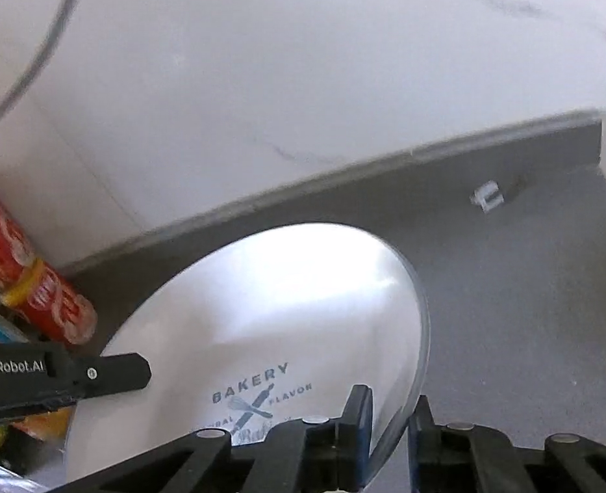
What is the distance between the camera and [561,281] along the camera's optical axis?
301 millimetres

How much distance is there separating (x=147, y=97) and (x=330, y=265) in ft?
0.804

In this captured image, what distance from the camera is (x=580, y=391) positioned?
24.8cm

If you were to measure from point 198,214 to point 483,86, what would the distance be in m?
0.269

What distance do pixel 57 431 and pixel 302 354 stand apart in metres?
0.358

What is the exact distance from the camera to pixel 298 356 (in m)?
0.177

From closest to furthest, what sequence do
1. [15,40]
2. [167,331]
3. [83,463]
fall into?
[83,463] < [167,331] < [15,40]

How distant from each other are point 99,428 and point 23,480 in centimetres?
35.5

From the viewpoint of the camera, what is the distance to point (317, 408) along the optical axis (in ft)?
0.525

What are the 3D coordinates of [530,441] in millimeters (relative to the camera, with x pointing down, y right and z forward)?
(115, 132, 245)

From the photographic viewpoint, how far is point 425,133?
365mm

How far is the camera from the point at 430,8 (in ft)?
0.947

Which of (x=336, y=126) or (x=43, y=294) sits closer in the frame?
(x=336, y=126)

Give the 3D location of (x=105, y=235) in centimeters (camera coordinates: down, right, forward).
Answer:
(-1.4, -20.3, 46.5)

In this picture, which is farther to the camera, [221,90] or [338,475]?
[221,90]

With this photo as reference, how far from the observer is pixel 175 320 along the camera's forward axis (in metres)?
0.204

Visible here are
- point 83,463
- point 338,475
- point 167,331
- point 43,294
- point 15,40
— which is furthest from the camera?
point 43,294

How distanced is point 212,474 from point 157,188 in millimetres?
371

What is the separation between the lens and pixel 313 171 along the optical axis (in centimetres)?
40.0

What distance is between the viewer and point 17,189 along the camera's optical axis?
419mm

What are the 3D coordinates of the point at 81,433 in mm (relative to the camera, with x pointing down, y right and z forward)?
(71, -92, 170)

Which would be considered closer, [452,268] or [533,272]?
[533,272]

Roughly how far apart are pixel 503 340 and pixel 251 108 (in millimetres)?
248
